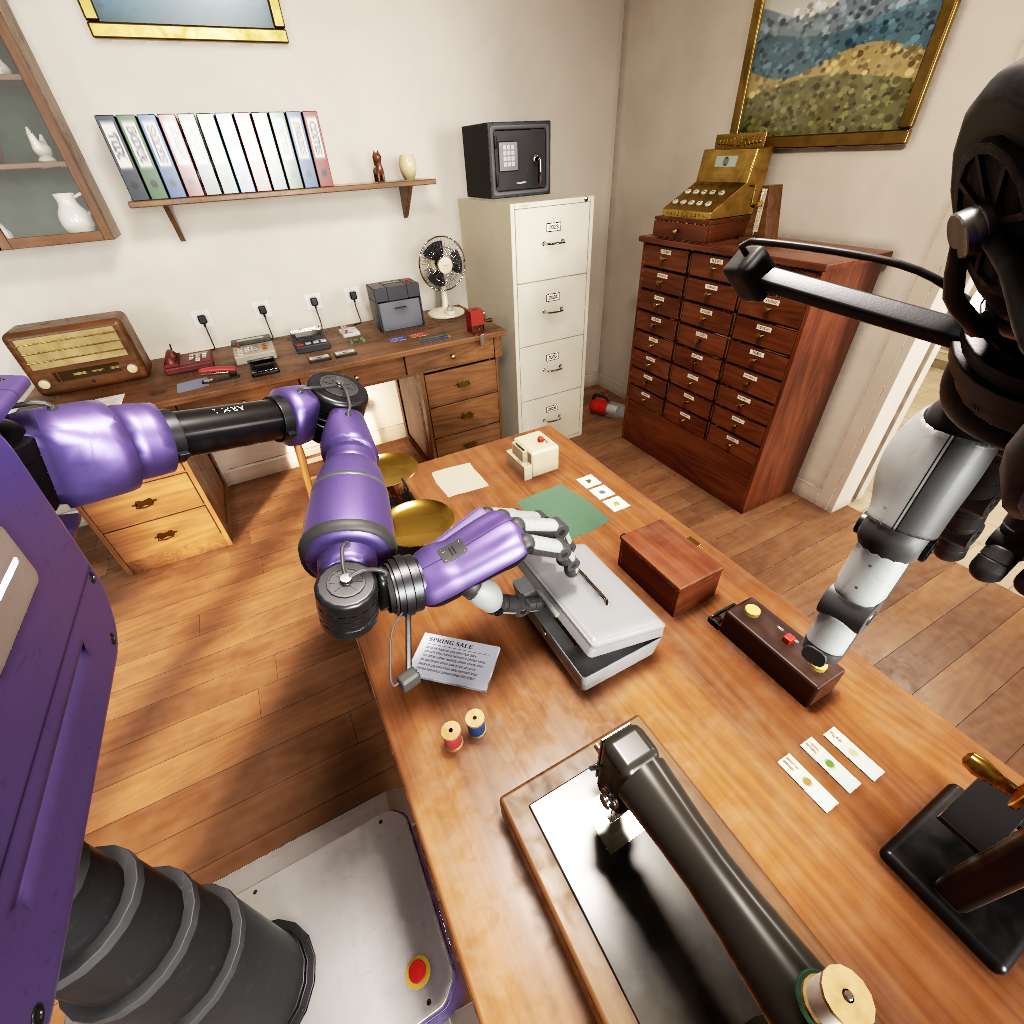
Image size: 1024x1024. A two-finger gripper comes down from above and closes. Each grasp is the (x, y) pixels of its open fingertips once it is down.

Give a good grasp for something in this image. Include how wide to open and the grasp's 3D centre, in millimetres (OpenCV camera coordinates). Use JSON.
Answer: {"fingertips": [[462, 720], [491, 735]], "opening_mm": 54, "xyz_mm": [-56, 342, 731]}

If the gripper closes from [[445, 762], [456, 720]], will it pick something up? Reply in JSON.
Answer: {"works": true}

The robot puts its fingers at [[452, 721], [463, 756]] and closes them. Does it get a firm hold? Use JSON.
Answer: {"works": true}

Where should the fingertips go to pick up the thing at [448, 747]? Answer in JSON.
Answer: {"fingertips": [[436, 744], [469, 745]]}

